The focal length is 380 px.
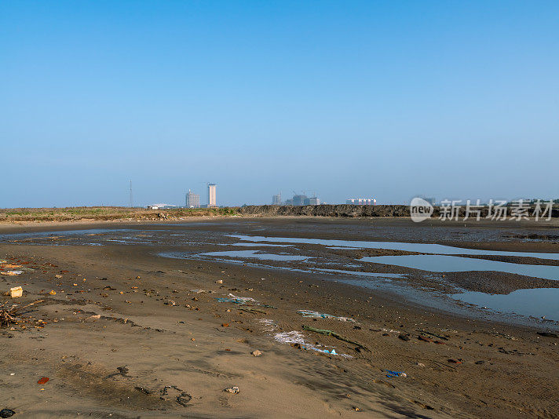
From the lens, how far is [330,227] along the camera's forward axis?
44660 mm

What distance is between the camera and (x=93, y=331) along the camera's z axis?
6.29m

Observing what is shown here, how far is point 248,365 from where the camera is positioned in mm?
5283

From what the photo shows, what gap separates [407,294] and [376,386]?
723 cm

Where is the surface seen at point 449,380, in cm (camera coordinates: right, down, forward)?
(252, 254, 574)

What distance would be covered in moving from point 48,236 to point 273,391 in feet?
108

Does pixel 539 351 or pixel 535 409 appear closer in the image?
pixel 535 409

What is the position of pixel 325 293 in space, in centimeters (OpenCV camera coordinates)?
(140, 256, 1169)

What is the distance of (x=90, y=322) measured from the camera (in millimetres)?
6918

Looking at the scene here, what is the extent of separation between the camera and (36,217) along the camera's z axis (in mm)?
52326

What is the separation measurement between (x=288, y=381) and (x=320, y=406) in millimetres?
744

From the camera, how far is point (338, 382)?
16.5 feet

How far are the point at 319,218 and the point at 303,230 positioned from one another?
3585 cm

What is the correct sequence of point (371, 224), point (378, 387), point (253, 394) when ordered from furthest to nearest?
point (371, 224), point (378, 387), point (253, 394)

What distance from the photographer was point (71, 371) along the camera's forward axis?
452 cm

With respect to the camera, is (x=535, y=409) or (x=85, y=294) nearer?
(x=535, y=409)

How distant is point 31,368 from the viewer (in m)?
4.51

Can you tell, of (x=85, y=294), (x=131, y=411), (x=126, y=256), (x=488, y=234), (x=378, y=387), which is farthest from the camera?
(x=488, y=234)

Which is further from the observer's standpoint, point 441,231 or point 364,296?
point 441,231

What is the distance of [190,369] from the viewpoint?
488 cm

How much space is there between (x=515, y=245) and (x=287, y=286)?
20981 mm

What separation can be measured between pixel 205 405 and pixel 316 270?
40.3 ft

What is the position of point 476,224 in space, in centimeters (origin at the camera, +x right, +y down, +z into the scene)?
(2487, 197, 4892)
